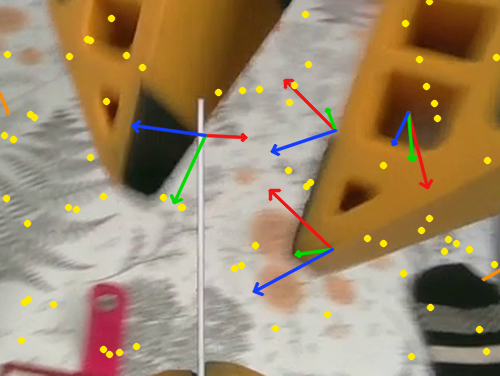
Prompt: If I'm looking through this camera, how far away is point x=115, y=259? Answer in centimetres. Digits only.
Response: 38.4

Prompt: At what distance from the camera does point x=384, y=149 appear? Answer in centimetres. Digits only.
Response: 8.9

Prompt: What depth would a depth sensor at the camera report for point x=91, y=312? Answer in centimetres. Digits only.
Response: 35.7

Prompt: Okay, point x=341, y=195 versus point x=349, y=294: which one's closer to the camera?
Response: point x=341, y=195

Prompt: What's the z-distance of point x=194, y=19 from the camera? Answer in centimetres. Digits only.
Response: 11.0

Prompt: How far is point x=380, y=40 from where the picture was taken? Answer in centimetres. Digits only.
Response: 8.8

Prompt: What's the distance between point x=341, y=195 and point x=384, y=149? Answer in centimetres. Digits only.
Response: 0.9

